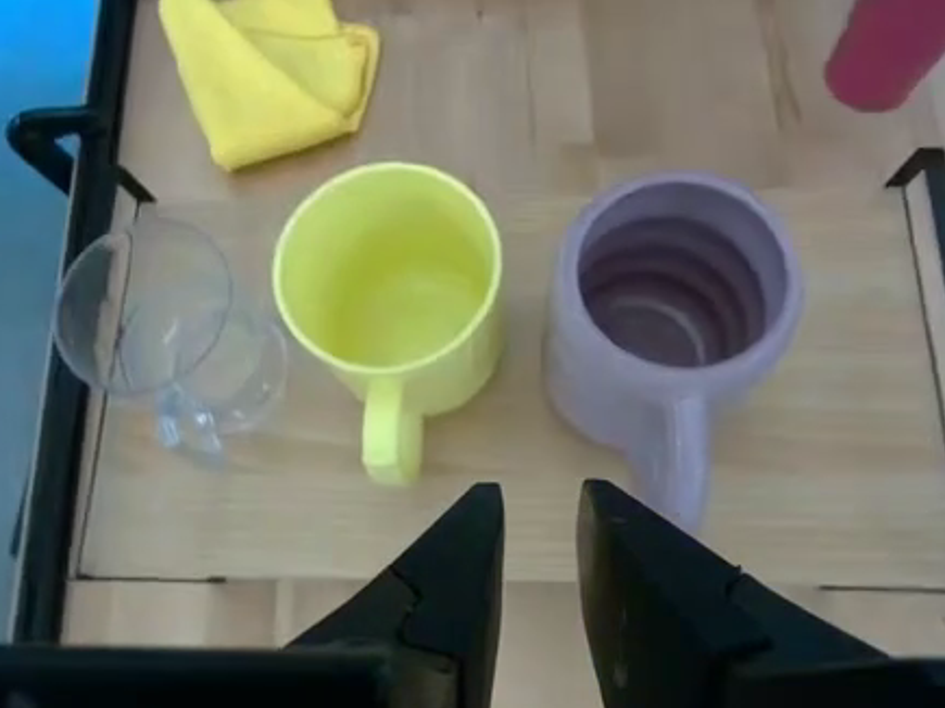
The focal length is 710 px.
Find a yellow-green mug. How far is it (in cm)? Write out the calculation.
Pixel: (387, 261)
Edges: (337, 176), (461, 402)
Size in the image = sqrt((461 - 337)**2 + (402 - 176)**2) = 258 px
Actual size ~ 10.7 cm
Distance from the camera = focal length * actual size / size in the image = 710 * 10.7 / 258 = 29.4 cm
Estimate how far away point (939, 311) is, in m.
0.335
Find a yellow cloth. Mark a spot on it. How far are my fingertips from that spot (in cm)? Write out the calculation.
Where the fingertips would meet: at (542, 514), depth ~ 11.0 cm
Yellow cloth: at (276, 64), depth ~ 56.9 cm
Ahead = object depth - fingertip depth = 56.9 - 11.0 = 45.9 cm
Right of the fingertips ~ -17.3 cm
Down from the fingertips ~ -28.6 cm
Distance = sqrt(ahead**2 + right**2 + down**2) = sqrt(45.9**2 + (-17.3)**2 + (-28.6)**2) = 56.8 cm
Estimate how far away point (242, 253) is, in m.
0.366
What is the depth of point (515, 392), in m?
0.338
